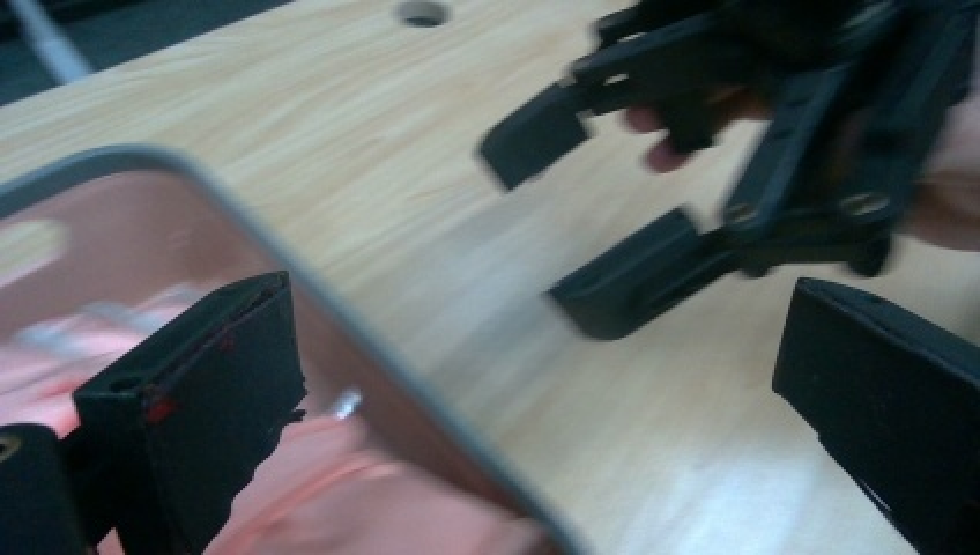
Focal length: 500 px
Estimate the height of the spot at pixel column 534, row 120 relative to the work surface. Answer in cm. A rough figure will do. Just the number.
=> 13
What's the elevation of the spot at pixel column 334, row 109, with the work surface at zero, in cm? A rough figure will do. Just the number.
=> 0
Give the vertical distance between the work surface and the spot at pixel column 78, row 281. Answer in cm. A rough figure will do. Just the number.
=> 4
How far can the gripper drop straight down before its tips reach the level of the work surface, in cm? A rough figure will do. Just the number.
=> 15
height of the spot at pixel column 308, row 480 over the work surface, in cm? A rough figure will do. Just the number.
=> 2
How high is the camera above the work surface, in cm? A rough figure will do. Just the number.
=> 25
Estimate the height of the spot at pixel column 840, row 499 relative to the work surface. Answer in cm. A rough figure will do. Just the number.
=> 0
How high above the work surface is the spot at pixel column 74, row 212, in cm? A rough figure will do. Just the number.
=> 7
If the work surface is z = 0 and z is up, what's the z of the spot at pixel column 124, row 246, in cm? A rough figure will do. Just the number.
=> 4
